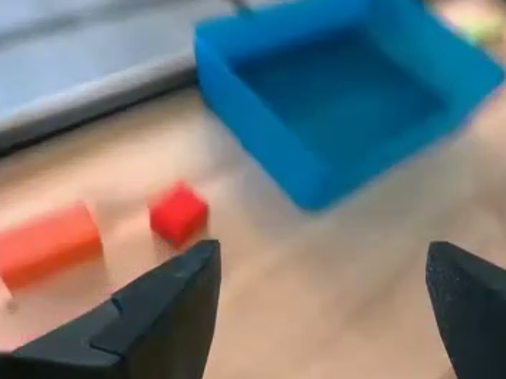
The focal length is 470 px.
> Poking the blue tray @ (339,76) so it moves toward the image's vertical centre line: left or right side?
Right
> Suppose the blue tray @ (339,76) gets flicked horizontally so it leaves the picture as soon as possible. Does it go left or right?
Right
